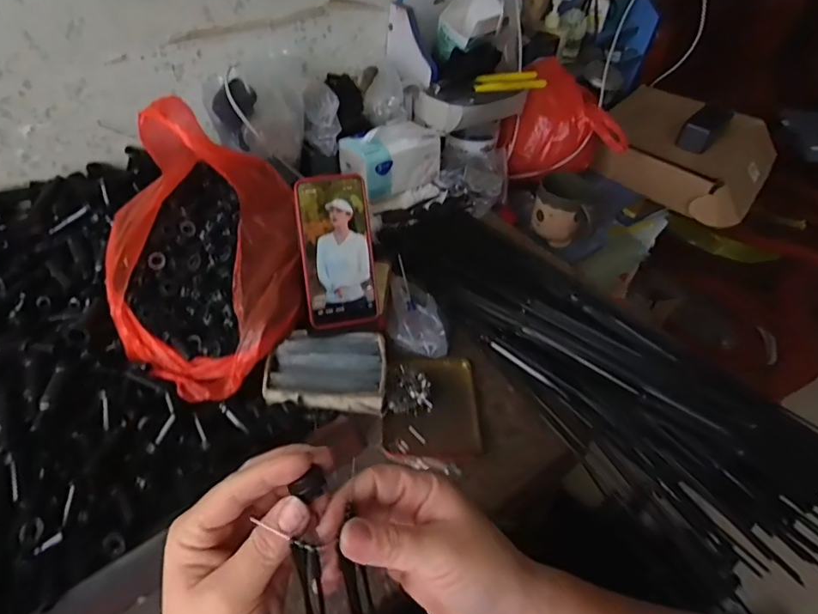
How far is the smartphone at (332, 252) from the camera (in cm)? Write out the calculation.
Edges: (328, 175), (345, 328)
Actual span across the view ~ 16.9 cm
Span in the image = sqrt((345 - 328)**2 + (328 - 175)**2) = 154 px
Focal length ~ 490 px
Distance = focal length * actual span / span in the image = 490 * 16.9 / 154 = 53.8 cm
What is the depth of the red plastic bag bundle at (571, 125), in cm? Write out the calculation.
Edges: (500, 137), (627, 138)
Actual span across the view ~ 23.2 cm
Span in the image = sqrt((627 - 500)**2 + (138 - 137)**2) = 127 px
Distance = focal length * actual span / span in the image = 490 * 23.2 / 127 = 89.5 cm
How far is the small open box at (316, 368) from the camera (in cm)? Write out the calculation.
Edges: (264, 372), (386, 372)
Actual span across the view ~ 13.5 cm
Span in the image = 386 - 264 = 122 px
Distance = focal length * actual span / span in the image = 490 * 13.5 / 122 = 54.2 cm
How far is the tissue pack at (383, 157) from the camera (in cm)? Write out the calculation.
Edges: (341, 172), (439, 137)
Actual span across the view ~ 16.8 cm
Span in the image = sqrt((439 - 341)**2 + (172 - 137)**2) = 104 px
Distance = focal length * actual span / span in the image = 490 * 16.8 / 104 = 79.2 cm
